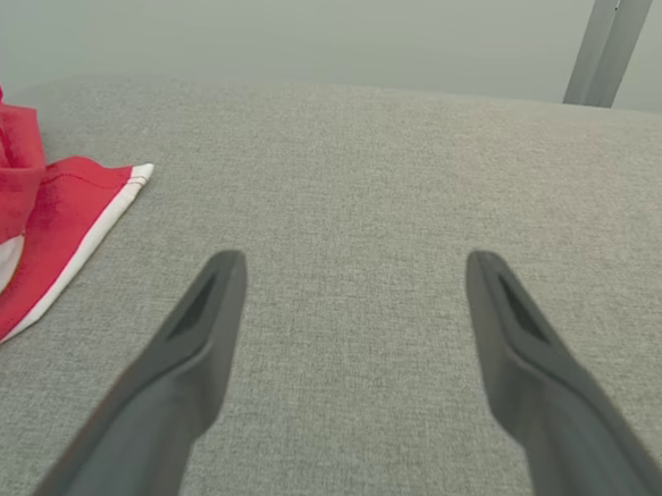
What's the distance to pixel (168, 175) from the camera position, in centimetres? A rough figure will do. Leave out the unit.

33

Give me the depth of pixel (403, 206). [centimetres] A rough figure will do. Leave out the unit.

32

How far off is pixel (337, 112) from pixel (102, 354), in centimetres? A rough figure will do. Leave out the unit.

26

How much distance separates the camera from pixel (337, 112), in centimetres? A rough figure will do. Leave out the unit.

42

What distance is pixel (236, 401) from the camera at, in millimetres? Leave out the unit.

214

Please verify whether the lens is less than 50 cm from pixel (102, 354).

yes

